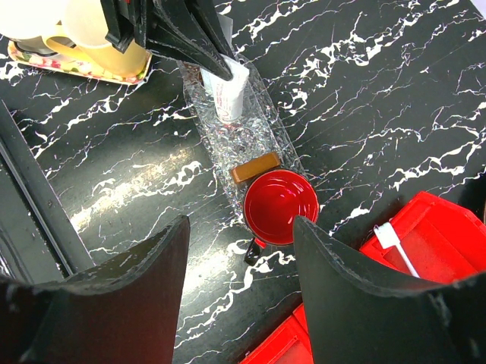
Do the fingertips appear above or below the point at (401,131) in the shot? below
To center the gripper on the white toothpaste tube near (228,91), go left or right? left
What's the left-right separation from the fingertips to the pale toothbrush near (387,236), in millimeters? 180 mm right
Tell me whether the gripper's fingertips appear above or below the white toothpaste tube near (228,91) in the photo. below
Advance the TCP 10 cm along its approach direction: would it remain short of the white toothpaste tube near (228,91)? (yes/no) yes
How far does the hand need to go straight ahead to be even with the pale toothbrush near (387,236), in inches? 4.2 in
